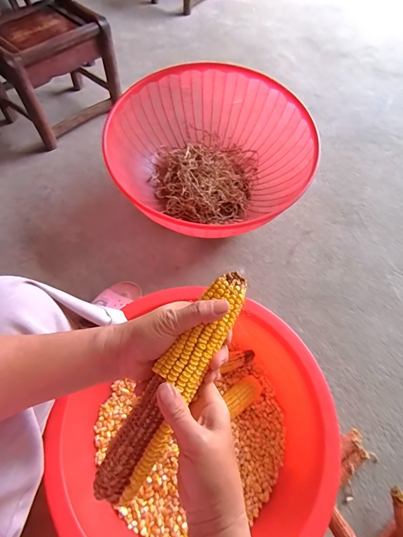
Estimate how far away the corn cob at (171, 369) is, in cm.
29.3
